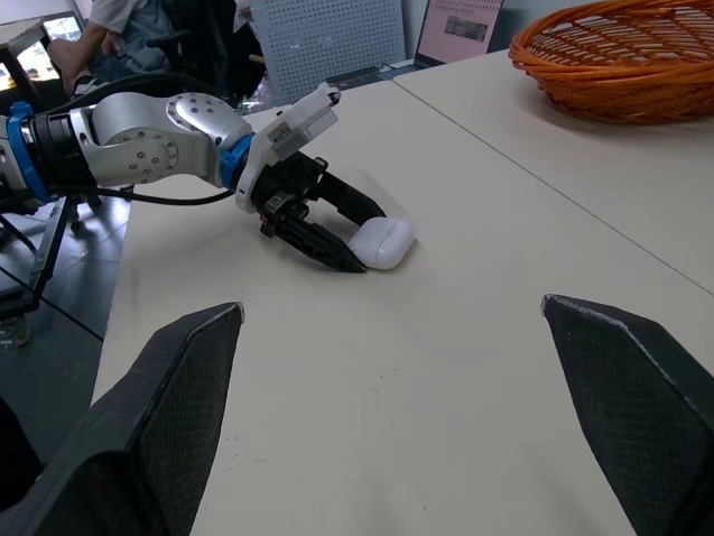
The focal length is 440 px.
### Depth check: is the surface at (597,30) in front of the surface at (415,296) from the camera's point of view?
No.

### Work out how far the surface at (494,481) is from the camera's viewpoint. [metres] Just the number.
0.21

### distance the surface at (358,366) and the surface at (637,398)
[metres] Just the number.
0.21

